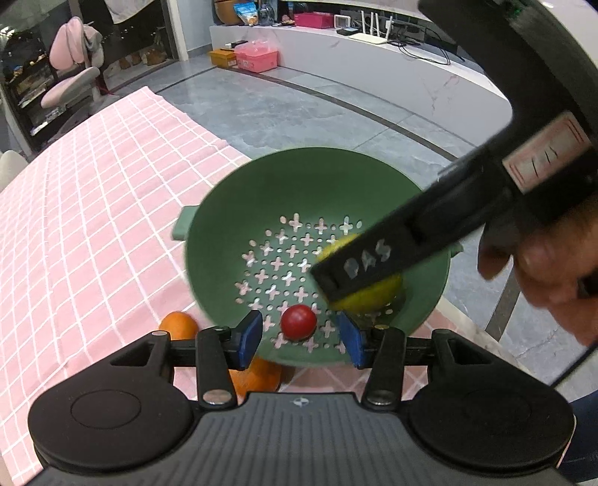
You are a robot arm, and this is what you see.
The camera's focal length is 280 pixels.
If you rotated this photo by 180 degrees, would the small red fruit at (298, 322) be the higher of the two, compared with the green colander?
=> yes
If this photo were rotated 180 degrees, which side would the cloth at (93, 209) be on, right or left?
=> right
